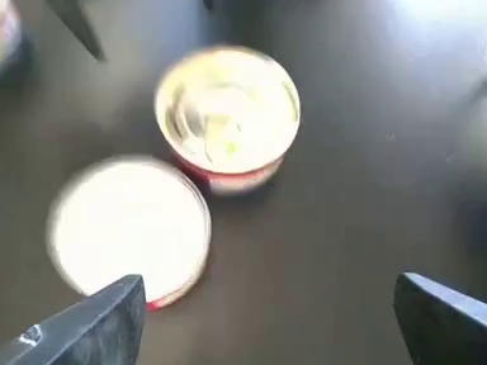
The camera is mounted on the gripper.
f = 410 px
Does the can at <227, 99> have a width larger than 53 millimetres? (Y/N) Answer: Y
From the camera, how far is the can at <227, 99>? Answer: about 26.1 centimetres
